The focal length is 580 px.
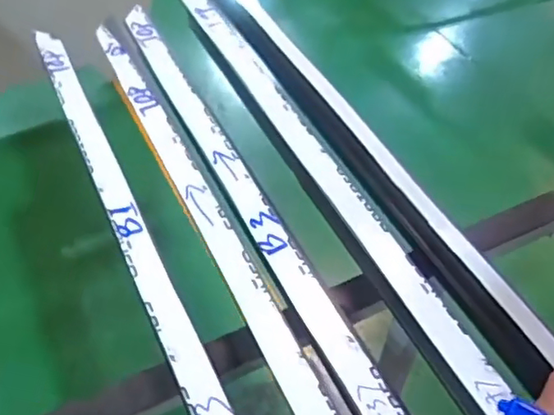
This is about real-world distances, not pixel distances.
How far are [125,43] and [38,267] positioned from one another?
900 mm

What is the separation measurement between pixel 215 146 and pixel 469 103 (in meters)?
1.468

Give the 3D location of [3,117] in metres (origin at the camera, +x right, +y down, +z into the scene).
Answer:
(-1.094, -0.355, 2.236)

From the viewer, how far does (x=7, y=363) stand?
1.381 m

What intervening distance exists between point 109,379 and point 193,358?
100.6 cm

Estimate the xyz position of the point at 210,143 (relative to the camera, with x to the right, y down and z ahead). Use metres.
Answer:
(-0.099, -0.091, 0.827)

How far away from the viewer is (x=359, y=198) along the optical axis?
76.0cm

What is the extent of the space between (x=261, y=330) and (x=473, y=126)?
1.537 m

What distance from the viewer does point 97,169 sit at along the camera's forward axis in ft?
2.523

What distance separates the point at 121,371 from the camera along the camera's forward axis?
1.537m

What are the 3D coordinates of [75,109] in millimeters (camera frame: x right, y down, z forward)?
(-307, -147, 859)

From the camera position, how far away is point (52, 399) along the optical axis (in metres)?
1.387

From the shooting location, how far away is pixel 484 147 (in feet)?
6.168

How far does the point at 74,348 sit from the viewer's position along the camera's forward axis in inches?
59.47

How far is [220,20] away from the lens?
0.980m

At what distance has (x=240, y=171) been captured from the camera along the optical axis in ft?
2.572

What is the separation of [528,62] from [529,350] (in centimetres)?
185.6
